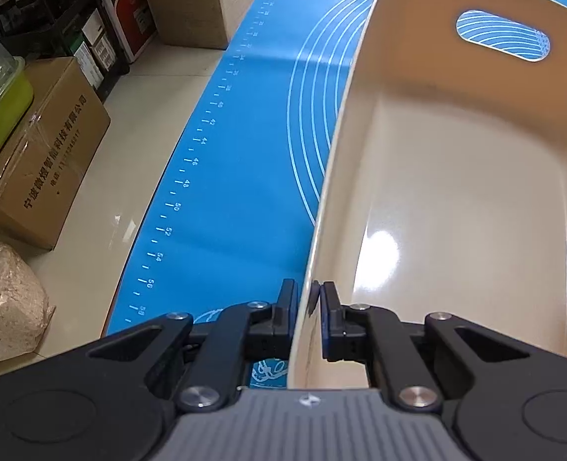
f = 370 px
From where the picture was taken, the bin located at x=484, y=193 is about 25.1 centimetres away.
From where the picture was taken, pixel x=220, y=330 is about 9.0 centimetres away.
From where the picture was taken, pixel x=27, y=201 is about 64.8 centimetres away.
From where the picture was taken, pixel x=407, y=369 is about 6.9 centimetres away.
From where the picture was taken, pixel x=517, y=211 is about 24.3 centimetres away.
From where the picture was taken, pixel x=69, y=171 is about 76.4 centimetres away.
